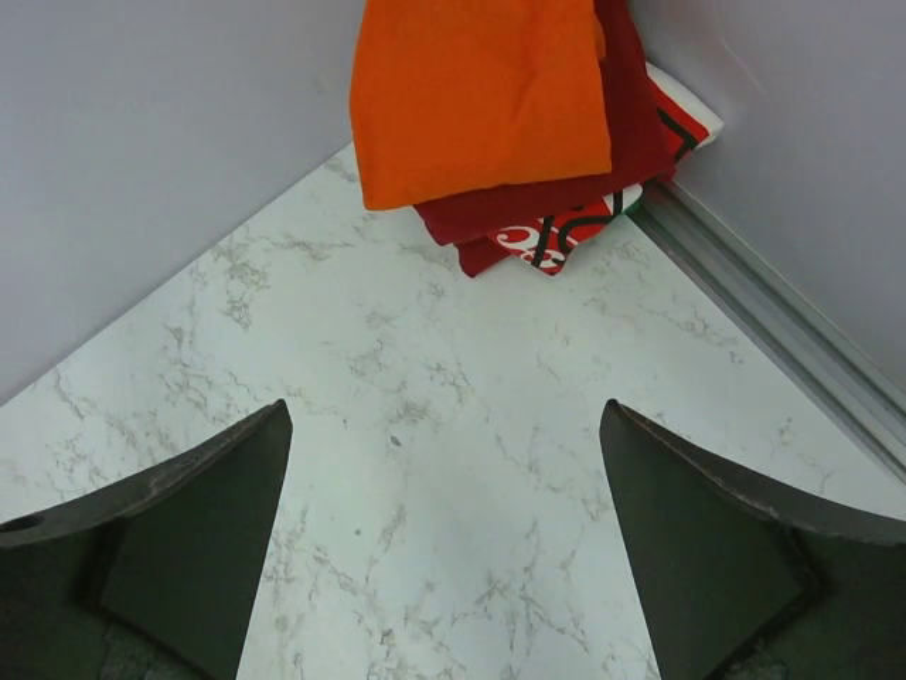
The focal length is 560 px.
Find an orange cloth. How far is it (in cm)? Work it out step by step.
Pixel: (463, 81)
Opposite edges: (352, 106), (600, 91)
Apparent span = sqrt((600 - 352)^2 + (106 - 91)^2) = 248 px
Physical span ≈ 16.4 cm
Depth = focal length * physical span / apparent span = 560 * 16.4 / 248 = 37.0 cm
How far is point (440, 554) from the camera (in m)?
0.429
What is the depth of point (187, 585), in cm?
9.2
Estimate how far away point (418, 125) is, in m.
0.368
